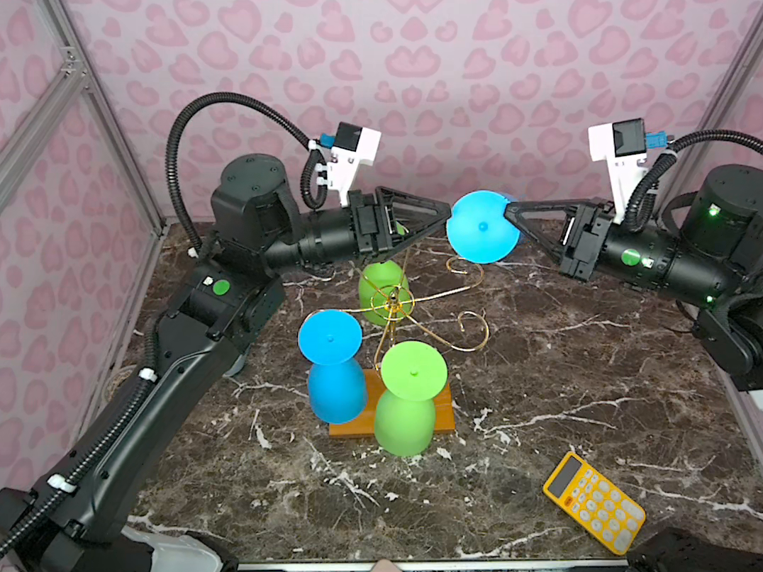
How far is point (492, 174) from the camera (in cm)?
116.9
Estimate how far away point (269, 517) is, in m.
0.824
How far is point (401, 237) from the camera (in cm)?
51.2
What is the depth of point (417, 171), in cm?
115.9
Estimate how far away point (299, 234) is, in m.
0.518
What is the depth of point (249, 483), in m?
0.859
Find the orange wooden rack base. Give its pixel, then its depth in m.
(444, 409), 0.918 m
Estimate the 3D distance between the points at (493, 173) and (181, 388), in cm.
88.9
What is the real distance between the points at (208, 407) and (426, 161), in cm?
65.3
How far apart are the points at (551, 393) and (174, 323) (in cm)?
71.0
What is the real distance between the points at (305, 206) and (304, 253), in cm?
4.7
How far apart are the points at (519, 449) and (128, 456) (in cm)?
65.9
